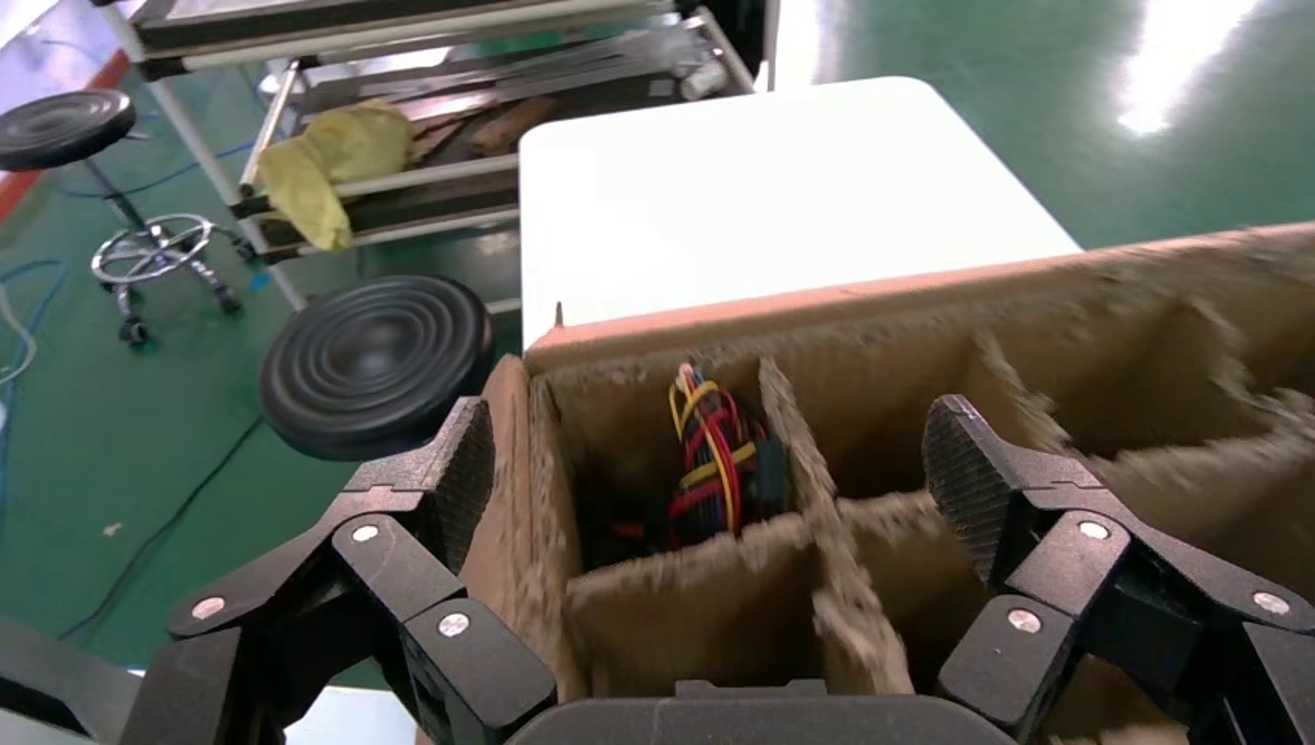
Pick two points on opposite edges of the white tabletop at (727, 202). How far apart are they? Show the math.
Real span ≈ 58.9 cm
Endpoints: (522, 238), (996, 156)
Span in the image = sqrt((996 - 522)^2 + (238 - 156)^2) = 481 px
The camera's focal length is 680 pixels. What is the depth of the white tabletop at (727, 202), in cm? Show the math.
Depth = focal length * real span / span in the image = 680 * 58.9 / 481 = 83.3 cm
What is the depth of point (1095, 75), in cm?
237.8
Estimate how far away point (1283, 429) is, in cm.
24.8
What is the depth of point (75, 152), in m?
1.612
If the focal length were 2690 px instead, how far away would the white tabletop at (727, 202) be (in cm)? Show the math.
Depth = focal length * real span / span in the image = 2690 * 58.9 / 481 = 329.4 cm
